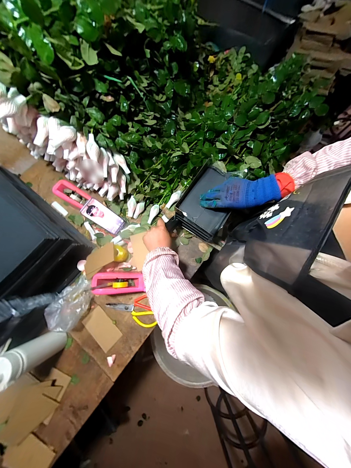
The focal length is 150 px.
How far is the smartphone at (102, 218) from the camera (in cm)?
56.8
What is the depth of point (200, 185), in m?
0.461
